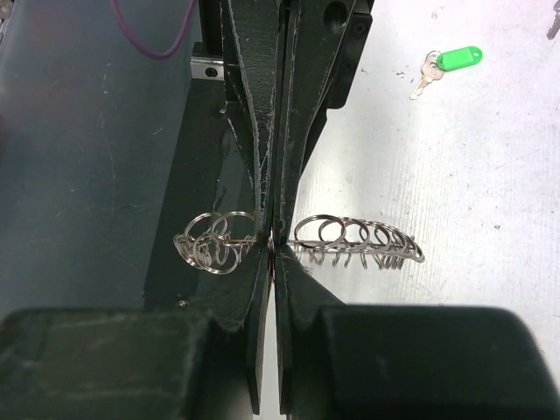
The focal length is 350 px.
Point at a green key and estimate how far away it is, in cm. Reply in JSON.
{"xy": [469, 56], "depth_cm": 38.0}
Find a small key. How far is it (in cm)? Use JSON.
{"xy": [432, 73], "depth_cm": 38.9}
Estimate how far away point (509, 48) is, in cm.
37.6
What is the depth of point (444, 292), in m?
0.34
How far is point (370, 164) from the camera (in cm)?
38.7
